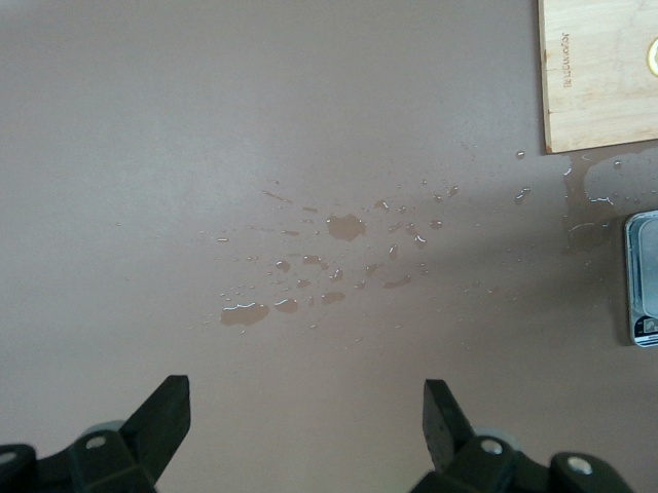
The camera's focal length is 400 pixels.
Question: How far away from the viewer does the spot at column 276, row 150 sit? A rough figure will do.
Answer: Its depth is about 56 centimeters.

Question: Let me check the distance from the spot at column 141, row 350 to the spot at column 245, row 350. A rough figure will do.
Answer: 16 centimeters

Question: Work out how far the spot at column 299, row 24 is from the spot at column 251, row 254. A rough figure will do.
Answer: My estimate is 32 centimeters.

Question: Now determine: the spot at column 178, row 27 or the spot at column 101, row 395, which is farther from the camera?
Answer: The spot at column 101, row 395, I'd say.

Question: Work out how far the spot at column 299, row 24 is from the camera's viewpoint. A rough figure will do.
Answer: The depth is 53 centimeters.

Question: What distance separates the spot at column 101, row 395 from the spot at column 276, row 150? A rough figure will do.
Answer: About 47 centimeters, straight-line.

Question: Camera-to-spot at column 141, row 350 range? A rough figure will do.
Answer: It's 61 centimeters away.

